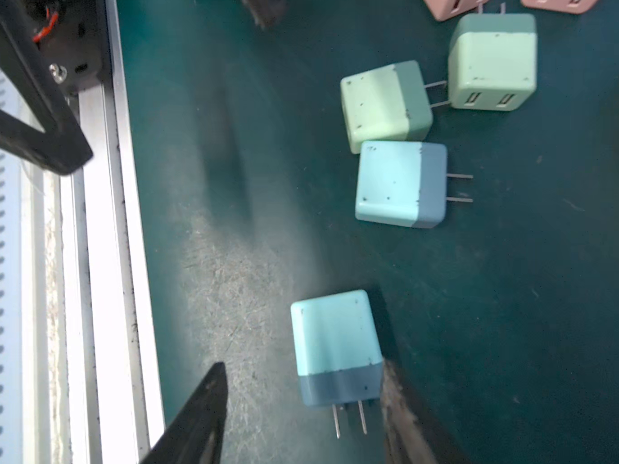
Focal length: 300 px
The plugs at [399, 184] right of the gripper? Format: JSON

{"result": true}

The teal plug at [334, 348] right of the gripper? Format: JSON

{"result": true}

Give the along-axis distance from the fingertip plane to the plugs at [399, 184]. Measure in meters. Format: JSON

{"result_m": 0.090}

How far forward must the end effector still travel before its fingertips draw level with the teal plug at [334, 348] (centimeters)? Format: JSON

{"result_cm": 4.4}

